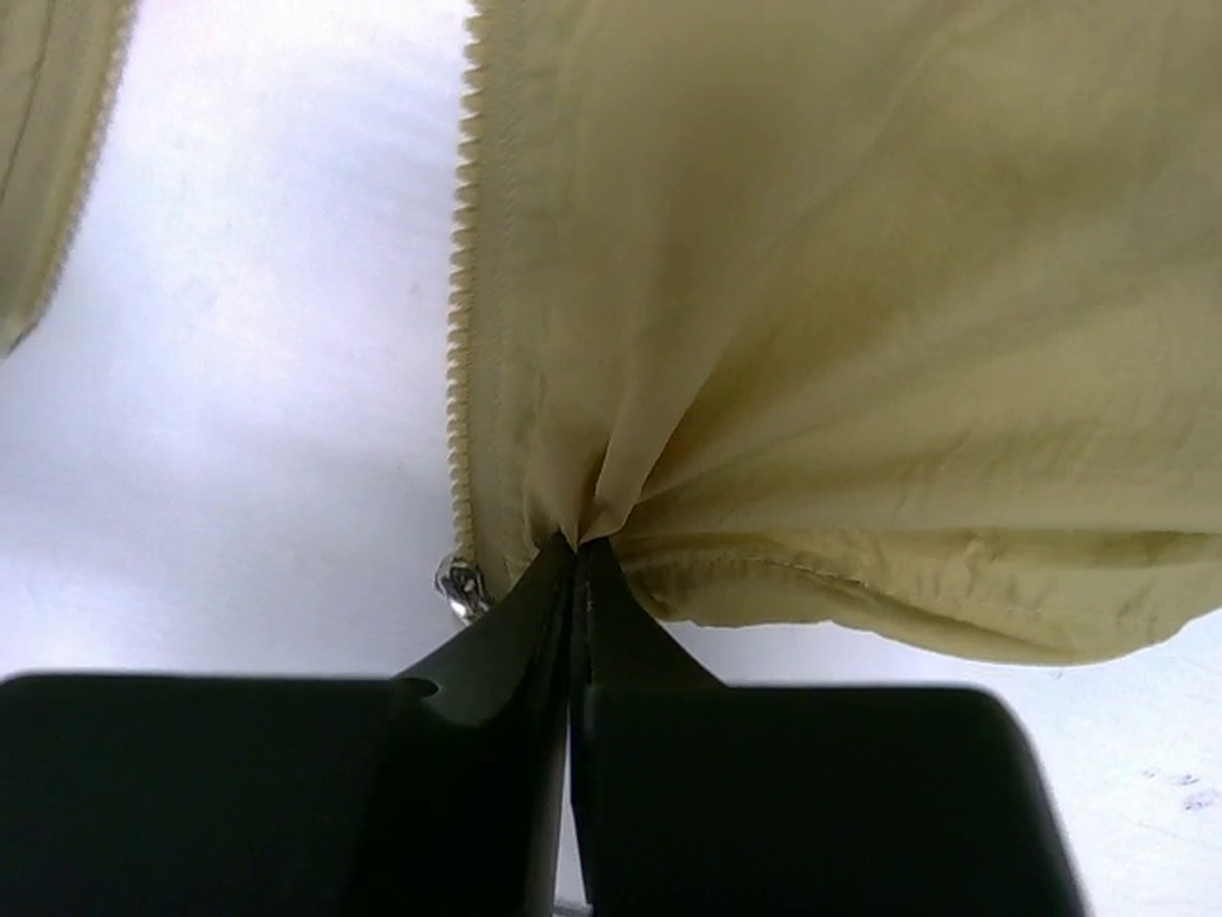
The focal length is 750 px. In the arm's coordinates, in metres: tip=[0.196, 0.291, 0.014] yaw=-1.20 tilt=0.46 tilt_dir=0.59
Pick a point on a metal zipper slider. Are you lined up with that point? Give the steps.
Metal zipper slider: at (459, 583)
Spot straight below the gripper: (580, 552)
Offset right in the picture ≈ -0.026 m
Offset up in the picture ≈ -0.010 m
Picture right, in the arm's axes = (cos(yaw), sin(yaw)) = (cos(-1.20), sin(-1.20)) = (0.362, -0.932)
Picture up, in the arm's axes = (-sin(yaw), cos(yaw)) = (0.932, 0.362)
Move = offset right * picture right + offset up * picture up = -0.026 * (0.362, -0.932) + (-0.010) * (0.932, 0.362) = (-0.019, 0.021) m
New position = tip + move = (0.196, 0.291) + (-0.019, 0.021) = (0.177, 0.312) m
Length of the move = sqrt((-0.019)^2 + 0.021^2) = 0.028 m
Lined up (within 0.02 m)? 0.028 >= 0.02, so no
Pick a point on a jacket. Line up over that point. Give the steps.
Jacket: at (821, 287)
Spot straight below the gripper: (580, 552)
Offset right in the picture ≈ 0.041 m
Offset up in the picture ≈ 0.054 m
Picture right, in the arm's axes = (cos(yaw), sin(yaw)) = (cos(-1.20), sin(-1.20)) = (0.362, -0.932)
Picture up, in the arm's axes = (-sin(yaw), cos(yaw)) = (0.932, 0.362)
Move = offset right * picture right + offset up * picture up = 0.041 * (0.362, -0.932) + 0.054 * (0.932, 0.362) = (0.065, -0.019) m
New position = tip + move = (0.196, 0.291) + (0.065, -0.019) = (0.261, 0.272) m
Length of the move = sqrt(0.065^2 + (-0.019)^2) = 0.068 m
Already lined up (within 0.02 m)? 0.068 >= 0.02, so no
